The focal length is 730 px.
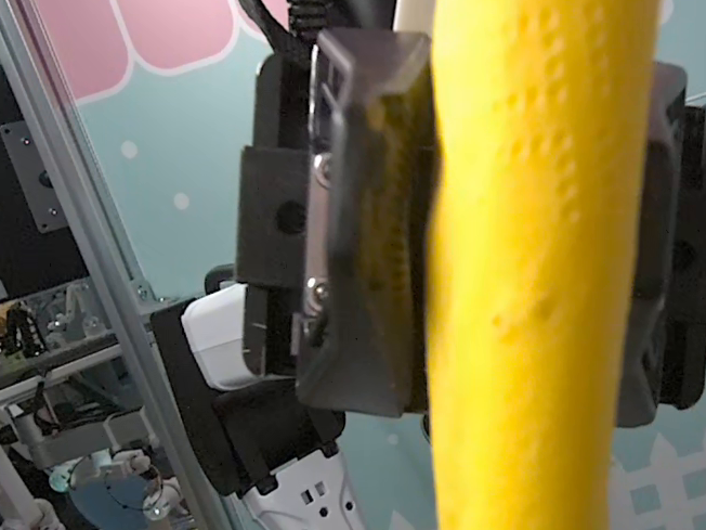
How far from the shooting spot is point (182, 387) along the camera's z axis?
483 mm

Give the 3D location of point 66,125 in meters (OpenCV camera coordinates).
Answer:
(-0.256, -0.120, 0.796)

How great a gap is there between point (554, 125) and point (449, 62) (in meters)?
0.011

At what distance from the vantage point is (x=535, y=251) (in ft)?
0.175

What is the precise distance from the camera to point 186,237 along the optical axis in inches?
31.51

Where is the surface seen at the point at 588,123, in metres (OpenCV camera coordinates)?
(0.017, -0.010, 0.051)

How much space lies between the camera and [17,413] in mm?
964

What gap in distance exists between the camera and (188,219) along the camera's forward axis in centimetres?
79.7

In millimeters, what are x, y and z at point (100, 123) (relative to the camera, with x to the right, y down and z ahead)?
(-228, -125, 800)

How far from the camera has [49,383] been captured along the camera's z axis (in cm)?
93.6

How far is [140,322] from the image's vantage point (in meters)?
0.799

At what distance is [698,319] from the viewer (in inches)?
5.94

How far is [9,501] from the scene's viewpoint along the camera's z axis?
4.320ft

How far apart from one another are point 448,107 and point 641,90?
0.051 ft
